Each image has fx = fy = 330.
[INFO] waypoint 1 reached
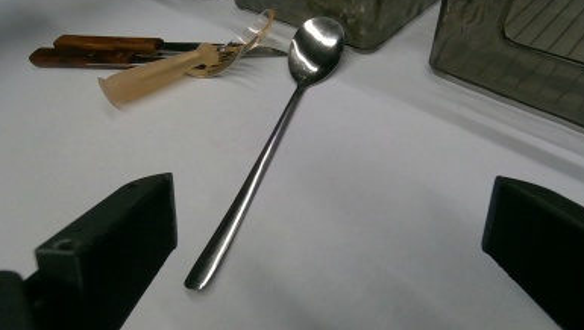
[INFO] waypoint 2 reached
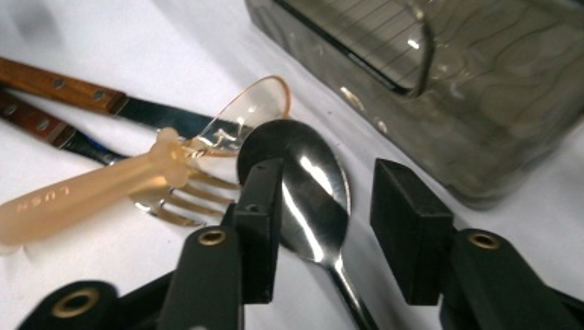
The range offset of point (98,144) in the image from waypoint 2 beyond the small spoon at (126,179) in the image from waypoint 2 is two centimetres.
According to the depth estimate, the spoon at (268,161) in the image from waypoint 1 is seventeen centimetres from the camera.
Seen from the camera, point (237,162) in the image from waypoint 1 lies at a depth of eighteen centimetres.
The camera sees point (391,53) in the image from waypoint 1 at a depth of twenty-two centimetres.
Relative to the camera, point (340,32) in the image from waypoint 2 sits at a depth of sixteen centimetres.
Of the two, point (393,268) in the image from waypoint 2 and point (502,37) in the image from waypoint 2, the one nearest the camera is point (502,37) in the image from waypoint 2.
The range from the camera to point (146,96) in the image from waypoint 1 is twenty-three centimetres.
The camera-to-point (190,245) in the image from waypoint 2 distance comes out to six centimetres.
